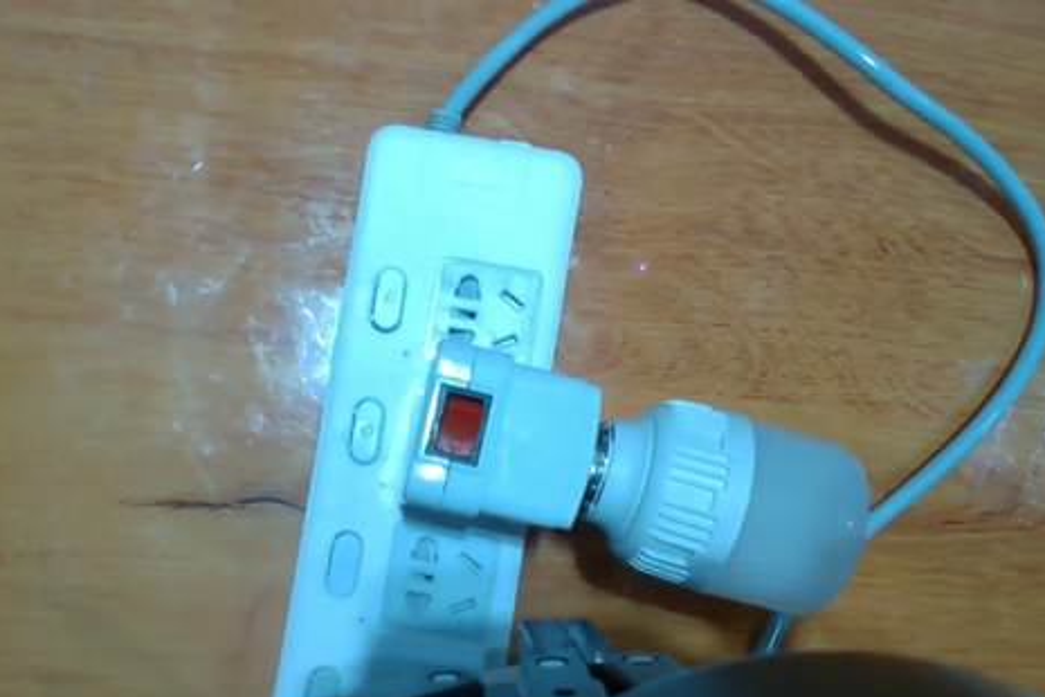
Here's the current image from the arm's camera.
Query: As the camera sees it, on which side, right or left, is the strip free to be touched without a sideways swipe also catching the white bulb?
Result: left
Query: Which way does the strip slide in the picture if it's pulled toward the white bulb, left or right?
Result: right
